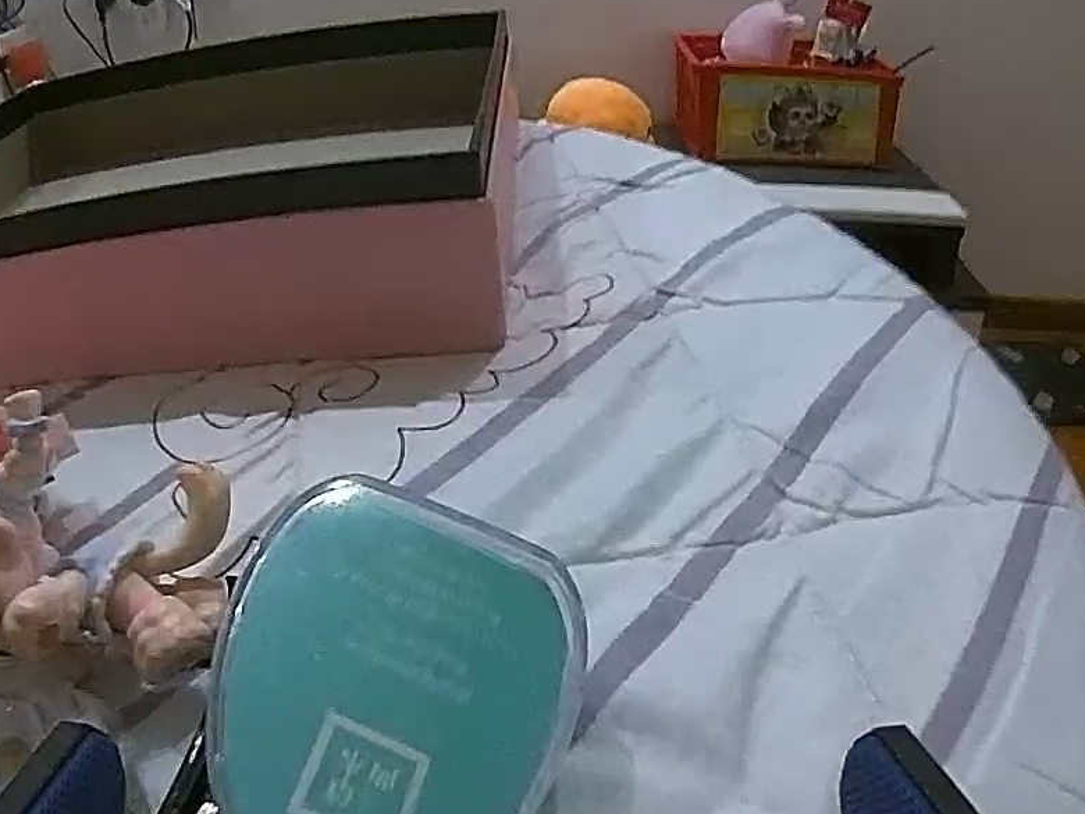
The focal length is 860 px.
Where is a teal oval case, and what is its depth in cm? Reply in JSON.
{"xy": [405, 651], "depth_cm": 11.8}
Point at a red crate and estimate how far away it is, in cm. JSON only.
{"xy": [799, 112], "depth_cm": 108.4}
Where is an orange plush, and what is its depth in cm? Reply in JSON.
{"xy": [605, 105], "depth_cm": 104.3}
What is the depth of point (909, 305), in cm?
24.2
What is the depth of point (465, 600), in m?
0.125
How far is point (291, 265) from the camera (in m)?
0.228
